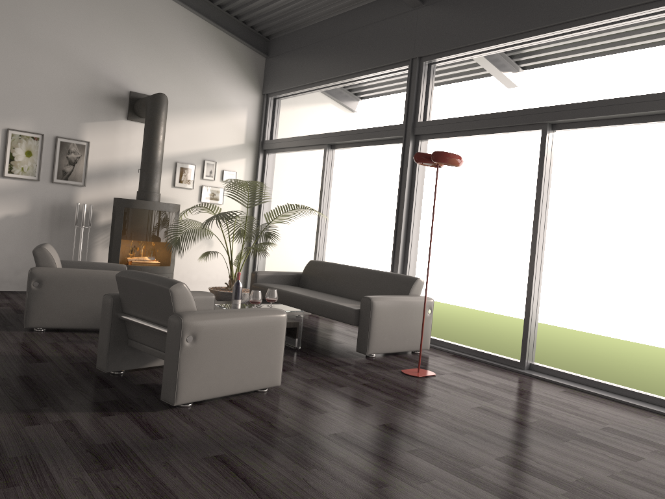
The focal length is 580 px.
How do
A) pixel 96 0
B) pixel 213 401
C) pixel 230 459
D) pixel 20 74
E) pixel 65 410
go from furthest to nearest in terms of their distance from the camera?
pixel 96 0 → pixel 20 74 → pixel 213 401 → pixel 65 410 → pixel 230 459

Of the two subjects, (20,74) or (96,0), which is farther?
(96,0)

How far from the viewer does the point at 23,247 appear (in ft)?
22.8

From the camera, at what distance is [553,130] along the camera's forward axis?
5.14m

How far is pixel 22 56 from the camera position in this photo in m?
6.85

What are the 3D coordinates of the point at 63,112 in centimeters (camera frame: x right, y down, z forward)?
(-334, -142, 716)

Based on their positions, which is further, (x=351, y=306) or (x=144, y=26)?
(x=144, y=26)

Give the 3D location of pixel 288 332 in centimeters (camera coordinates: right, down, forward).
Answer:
(-40, 96, 522)

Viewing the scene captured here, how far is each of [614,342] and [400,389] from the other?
4.53 meters

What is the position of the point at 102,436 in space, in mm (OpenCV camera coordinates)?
(-1104, 1008, 2768)

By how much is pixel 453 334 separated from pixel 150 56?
537 cm

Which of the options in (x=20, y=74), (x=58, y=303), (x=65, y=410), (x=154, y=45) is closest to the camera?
(x=65, y=410)

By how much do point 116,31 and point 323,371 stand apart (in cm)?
551

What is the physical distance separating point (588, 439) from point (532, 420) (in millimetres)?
367

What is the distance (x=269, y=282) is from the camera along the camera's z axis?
21.9ft

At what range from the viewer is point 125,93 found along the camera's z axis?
761 cm

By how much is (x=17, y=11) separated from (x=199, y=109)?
2.48m

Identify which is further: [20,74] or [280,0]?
[280,0]

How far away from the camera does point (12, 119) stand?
682 cm

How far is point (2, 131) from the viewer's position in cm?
677

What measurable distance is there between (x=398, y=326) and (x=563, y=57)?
13.3 feet

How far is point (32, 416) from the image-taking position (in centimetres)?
295

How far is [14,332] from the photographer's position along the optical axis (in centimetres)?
478
